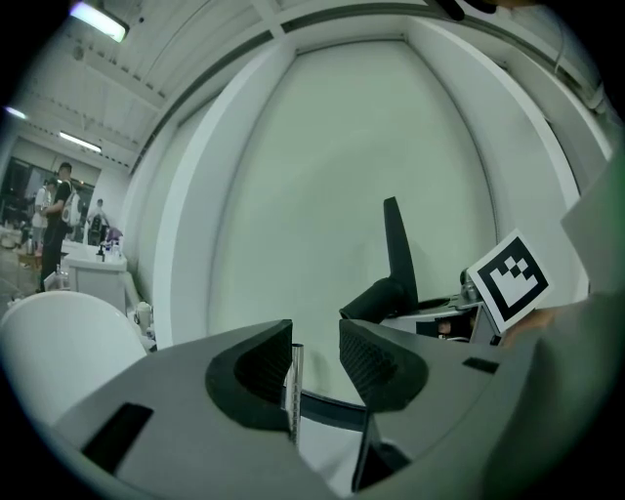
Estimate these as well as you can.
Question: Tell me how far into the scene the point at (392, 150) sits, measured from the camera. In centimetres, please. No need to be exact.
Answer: 35 cm

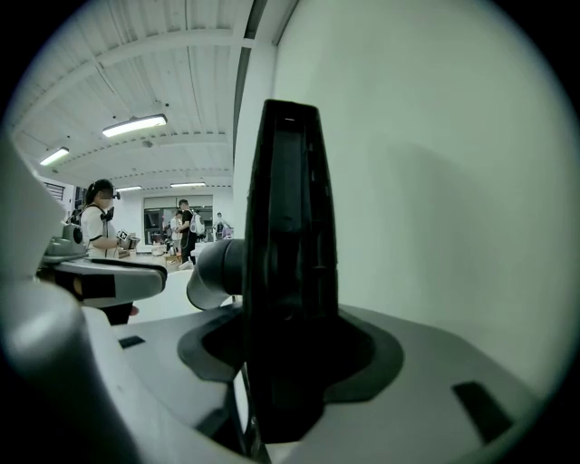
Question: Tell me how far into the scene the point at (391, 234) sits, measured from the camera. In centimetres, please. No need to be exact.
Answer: 16 cm

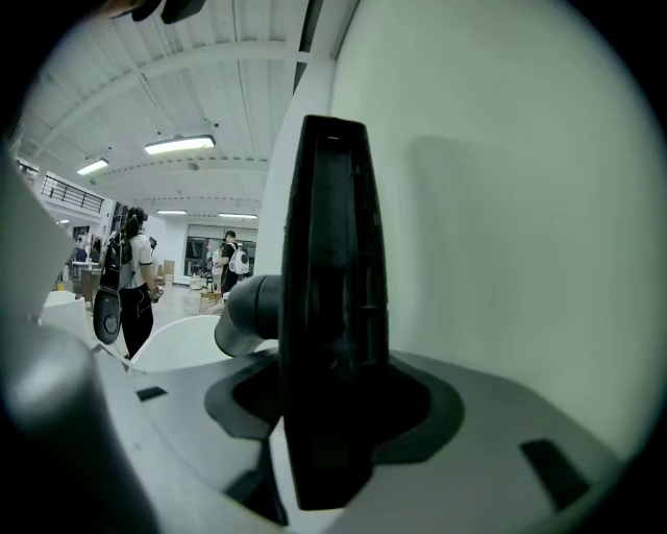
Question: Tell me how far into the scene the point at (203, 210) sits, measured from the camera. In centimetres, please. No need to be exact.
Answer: 410 cm

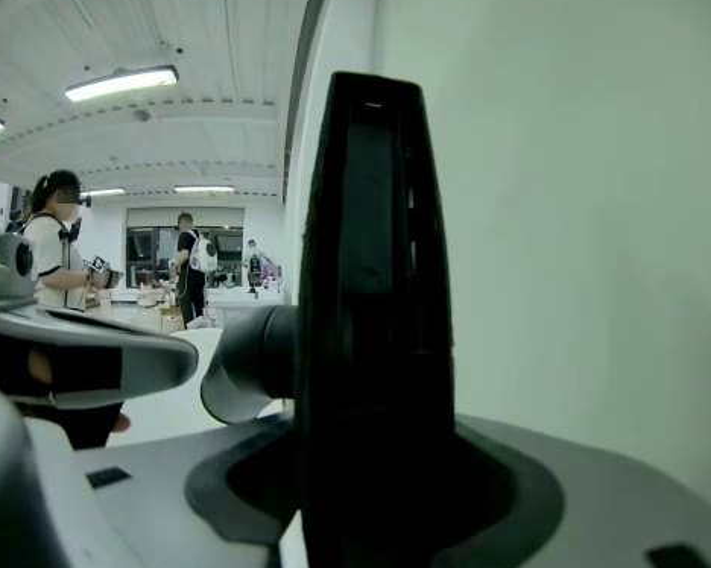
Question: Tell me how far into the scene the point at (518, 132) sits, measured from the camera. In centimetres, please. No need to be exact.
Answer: 21 cm

